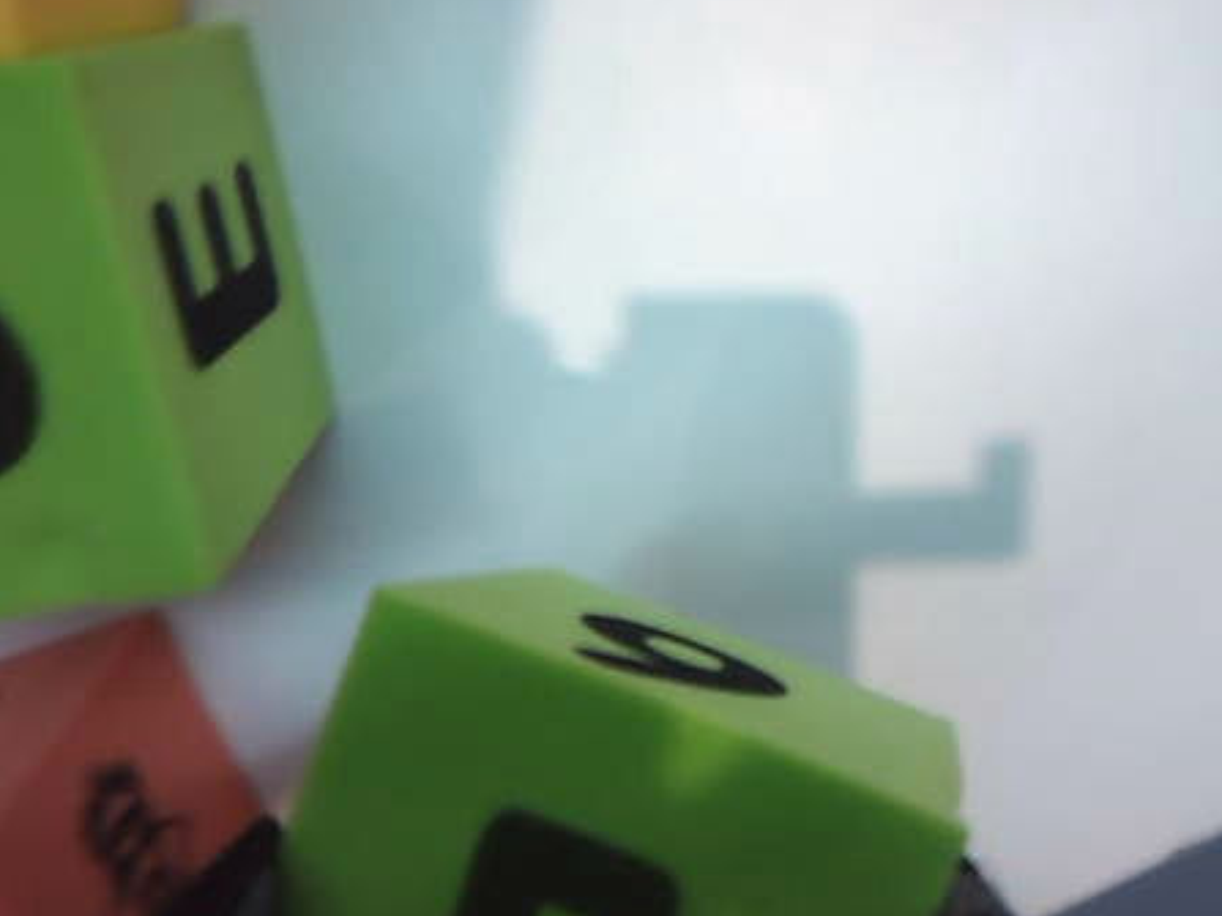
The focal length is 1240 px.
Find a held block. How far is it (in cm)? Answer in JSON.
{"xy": [646, 786], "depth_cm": 9.6}
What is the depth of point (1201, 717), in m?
0.191
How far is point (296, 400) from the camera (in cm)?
15.1
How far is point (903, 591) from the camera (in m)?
0.181
